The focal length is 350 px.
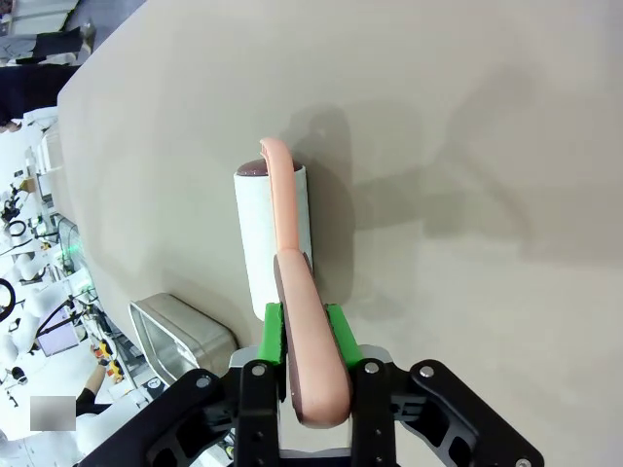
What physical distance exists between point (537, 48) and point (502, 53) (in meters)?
0.018

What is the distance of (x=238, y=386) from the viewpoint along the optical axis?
0.106 metres

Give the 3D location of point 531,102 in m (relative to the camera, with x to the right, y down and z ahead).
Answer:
(0.100, -0.063, 0.131)

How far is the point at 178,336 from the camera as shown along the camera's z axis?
340mm

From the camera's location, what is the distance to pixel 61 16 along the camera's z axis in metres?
2.397

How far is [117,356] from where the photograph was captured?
1809 mm

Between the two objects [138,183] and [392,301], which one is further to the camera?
[138,183]

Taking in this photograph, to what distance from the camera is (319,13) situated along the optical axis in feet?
0.602

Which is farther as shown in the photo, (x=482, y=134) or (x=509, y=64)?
(x=482, y=134)

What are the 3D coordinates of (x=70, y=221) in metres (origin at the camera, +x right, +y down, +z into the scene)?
(-1.477, -0.114, 1.801)

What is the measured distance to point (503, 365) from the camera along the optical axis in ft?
0.591

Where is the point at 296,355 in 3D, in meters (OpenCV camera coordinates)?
(-0.006, 0.040, 0.118)

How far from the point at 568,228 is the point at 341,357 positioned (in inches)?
4.84

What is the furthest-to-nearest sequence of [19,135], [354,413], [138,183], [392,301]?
[19,135] > [138,183] > [392,301] > [354,413]

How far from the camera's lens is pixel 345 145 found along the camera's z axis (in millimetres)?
206

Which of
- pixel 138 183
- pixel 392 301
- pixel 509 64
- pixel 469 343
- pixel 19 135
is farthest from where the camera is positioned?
pixel 19 135

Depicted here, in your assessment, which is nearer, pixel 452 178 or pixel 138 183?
pixel 452 178

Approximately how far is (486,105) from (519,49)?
0.110 feet

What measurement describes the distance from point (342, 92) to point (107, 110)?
1.332 ft

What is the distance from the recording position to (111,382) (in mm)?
2020

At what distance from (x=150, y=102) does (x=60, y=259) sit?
8.591ft

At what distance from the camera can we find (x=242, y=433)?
0.271 ft
